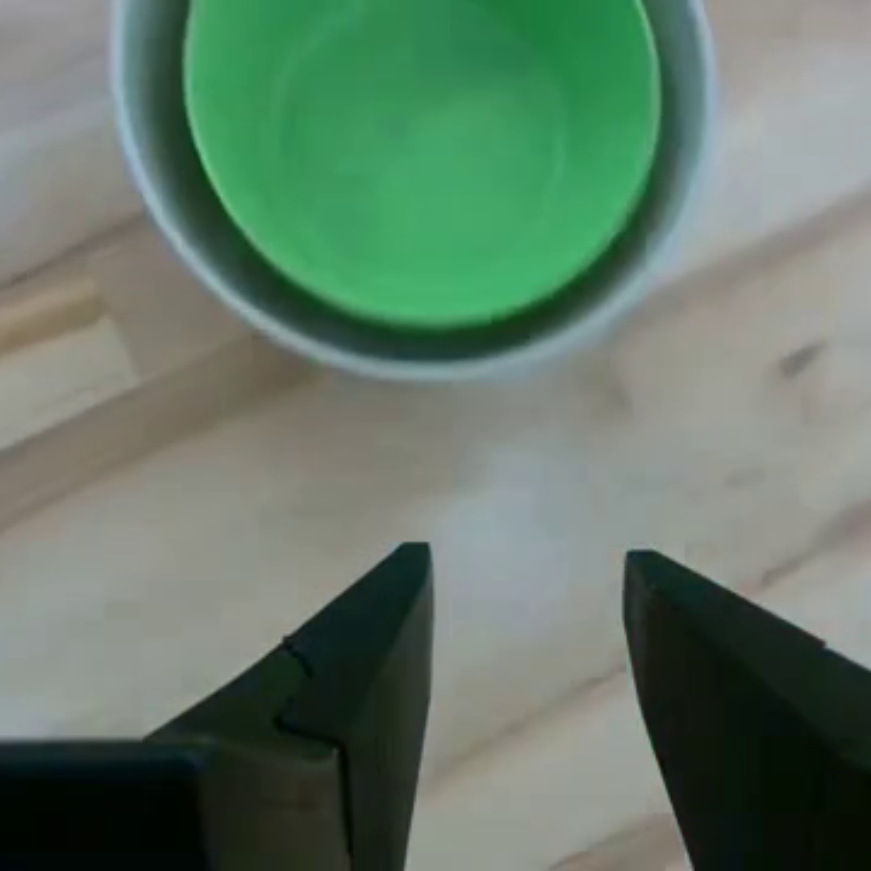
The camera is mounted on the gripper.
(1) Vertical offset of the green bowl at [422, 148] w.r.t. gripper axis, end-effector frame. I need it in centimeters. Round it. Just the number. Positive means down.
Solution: -6
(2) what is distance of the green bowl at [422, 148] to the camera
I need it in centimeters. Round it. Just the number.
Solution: 25
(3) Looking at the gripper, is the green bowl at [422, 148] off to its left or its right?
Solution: left
